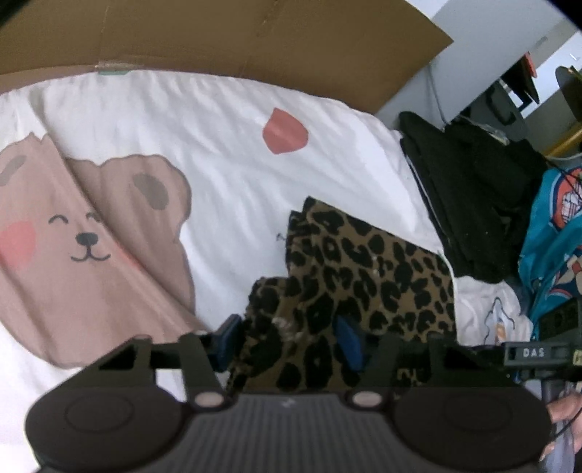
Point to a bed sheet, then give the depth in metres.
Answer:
[218,120], 0.228 metres

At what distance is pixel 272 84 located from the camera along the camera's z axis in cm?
30.7

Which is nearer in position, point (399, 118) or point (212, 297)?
point (212, 297)

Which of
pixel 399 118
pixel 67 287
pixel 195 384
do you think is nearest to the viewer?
pixel 195 384

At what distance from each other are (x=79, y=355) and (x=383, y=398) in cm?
16.1

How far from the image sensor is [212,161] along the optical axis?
204 millimetres

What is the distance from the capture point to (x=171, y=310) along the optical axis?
0.145 meters

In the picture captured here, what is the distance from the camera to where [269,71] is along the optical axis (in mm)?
289

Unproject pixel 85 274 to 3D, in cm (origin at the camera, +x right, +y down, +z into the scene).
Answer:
(-13.2, 1.4, 13.1)

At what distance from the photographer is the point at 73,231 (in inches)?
5.23

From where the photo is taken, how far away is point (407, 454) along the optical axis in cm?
3.7

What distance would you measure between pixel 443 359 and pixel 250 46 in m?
0.357

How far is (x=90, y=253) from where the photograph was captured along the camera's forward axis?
13.6 cm

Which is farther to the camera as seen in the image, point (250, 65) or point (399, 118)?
point (399, 118)

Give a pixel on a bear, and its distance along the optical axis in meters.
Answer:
(84, 233), 0.136 meters

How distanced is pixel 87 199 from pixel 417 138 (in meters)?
0.449

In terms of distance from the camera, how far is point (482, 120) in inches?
22.27

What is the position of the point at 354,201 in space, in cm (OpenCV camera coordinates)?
(6.6, -5.3, 26.4)

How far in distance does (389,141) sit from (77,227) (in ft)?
1.249
